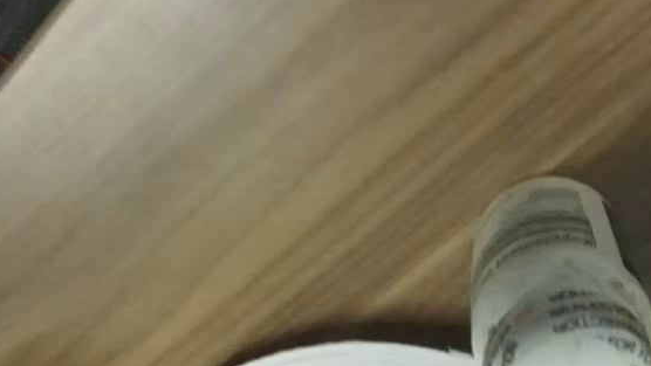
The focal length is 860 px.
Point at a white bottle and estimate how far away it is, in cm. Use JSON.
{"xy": [566, 327], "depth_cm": 18.8}
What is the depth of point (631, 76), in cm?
24.3
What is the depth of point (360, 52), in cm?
24.3
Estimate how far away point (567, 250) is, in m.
0.209
